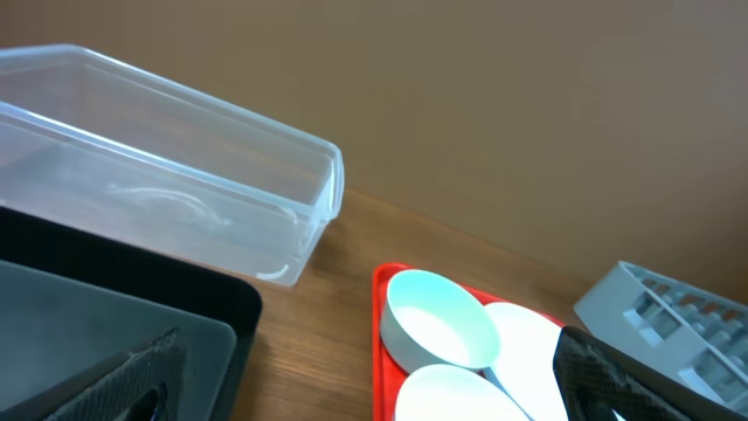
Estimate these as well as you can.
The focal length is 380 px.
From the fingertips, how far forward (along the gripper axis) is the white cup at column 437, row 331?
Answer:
About 22.9 centimeters.
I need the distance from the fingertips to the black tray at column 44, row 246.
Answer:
About 29.0 centimeters.
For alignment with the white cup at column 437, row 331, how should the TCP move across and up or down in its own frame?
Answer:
6.6 centimeters right and 21.3 centimeters down.
